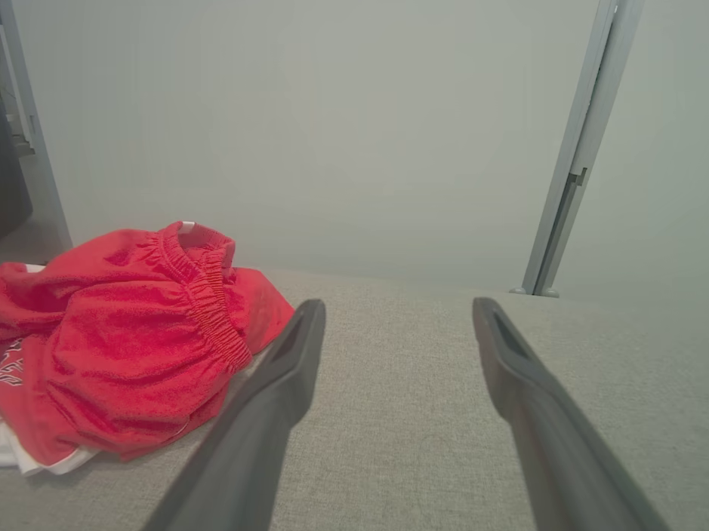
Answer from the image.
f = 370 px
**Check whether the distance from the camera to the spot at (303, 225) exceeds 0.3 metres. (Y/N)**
Y.

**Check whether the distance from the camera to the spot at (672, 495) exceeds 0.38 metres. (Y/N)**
N.

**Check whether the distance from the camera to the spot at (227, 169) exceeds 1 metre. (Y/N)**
N.

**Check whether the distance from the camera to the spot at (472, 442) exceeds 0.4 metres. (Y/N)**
N.

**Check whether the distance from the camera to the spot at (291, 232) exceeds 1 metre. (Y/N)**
N.

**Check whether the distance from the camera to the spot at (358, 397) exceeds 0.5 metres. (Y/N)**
N.

